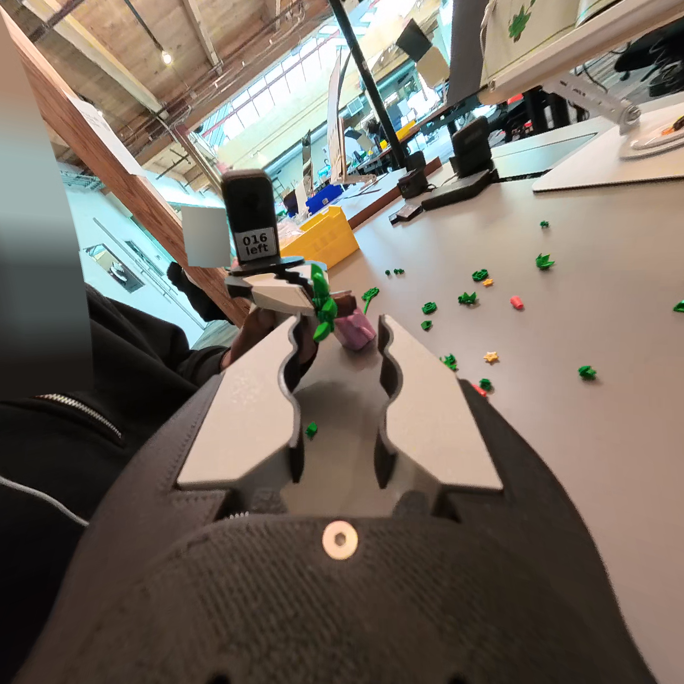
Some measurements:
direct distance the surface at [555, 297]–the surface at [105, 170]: 2281 millimetres
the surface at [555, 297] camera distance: 230 millimetres
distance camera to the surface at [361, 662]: 38 millimetres
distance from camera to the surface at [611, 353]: 172 millimetres
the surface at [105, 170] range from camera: 1640 millimetres
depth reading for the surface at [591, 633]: 43 millimetres
